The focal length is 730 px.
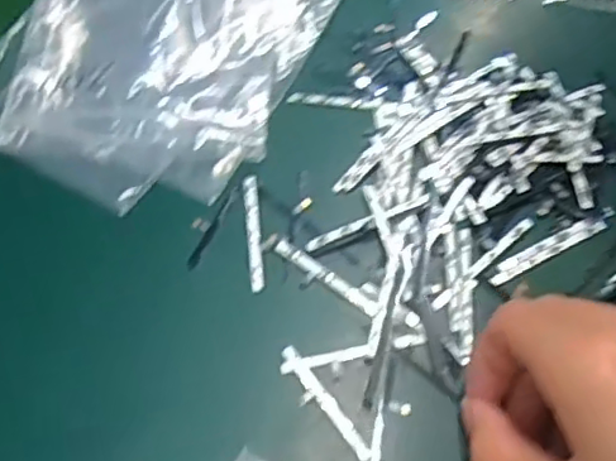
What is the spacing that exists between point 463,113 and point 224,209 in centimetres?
12.8

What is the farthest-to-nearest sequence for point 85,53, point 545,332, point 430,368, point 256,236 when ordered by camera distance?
point 85,53, point 256,236, point 430,368, point 545,332

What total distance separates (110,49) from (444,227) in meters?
0.193

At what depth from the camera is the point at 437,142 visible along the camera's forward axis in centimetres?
35.6

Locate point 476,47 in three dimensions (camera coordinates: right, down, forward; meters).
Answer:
(0.090, -0.098, 0.398)

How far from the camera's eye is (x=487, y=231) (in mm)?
333

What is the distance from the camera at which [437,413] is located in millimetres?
292

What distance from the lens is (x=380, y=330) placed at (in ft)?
0.994

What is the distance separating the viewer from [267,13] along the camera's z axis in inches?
15.56

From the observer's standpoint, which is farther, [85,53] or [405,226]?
[85,53]

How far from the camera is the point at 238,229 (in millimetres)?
334

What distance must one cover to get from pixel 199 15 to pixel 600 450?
0.272m

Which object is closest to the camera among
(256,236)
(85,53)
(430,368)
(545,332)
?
(545,332)

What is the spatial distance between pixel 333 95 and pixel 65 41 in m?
0.144

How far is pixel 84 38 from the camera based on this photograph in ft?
1.246

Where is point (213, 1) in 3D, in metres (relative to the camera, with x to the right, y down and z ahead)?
(-0.051, -0.122, 0.387)

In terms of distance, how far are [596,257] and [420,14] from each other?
0.166 meters

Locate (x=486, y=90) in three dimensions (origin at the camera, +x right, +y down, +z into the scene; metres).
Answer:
(0.090, -0.071, 0.377)

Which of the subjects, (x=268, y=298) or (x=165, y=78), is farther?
(x=165, y=78)

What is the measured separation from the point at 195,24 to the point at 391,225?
146 millimetres

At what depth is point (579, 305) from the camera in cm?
26.3

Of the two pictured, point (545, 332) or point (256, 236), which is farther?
point (256, 236)

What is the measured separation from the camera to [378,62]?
1.282 feet
